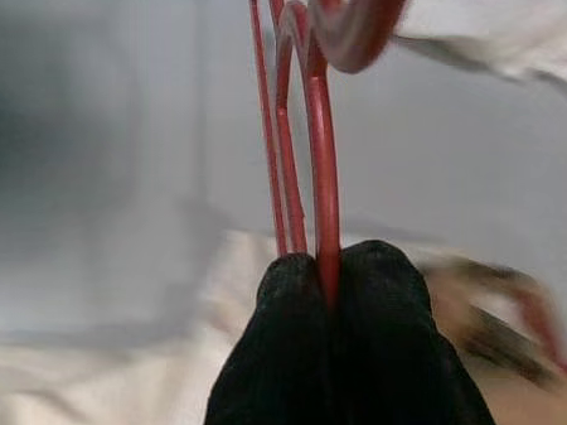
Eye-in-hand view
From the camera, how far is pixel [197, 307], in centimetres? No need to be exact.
24 centimetres.
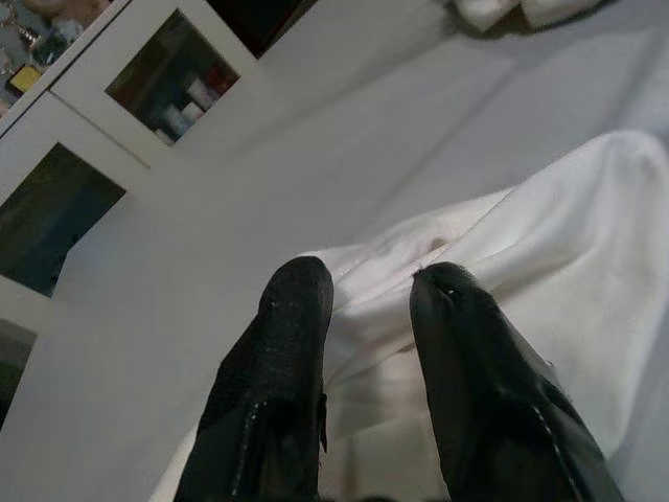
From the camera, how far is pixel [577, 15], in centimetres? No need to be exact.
22 centimetres.
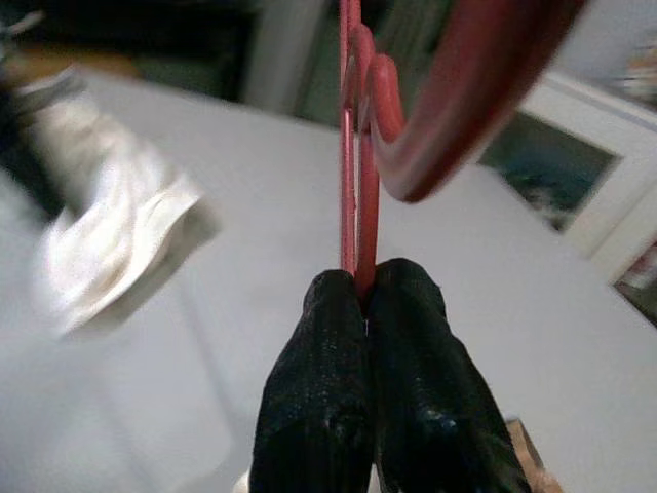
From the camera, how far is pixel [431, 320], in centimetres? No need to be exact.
7 centimetres.
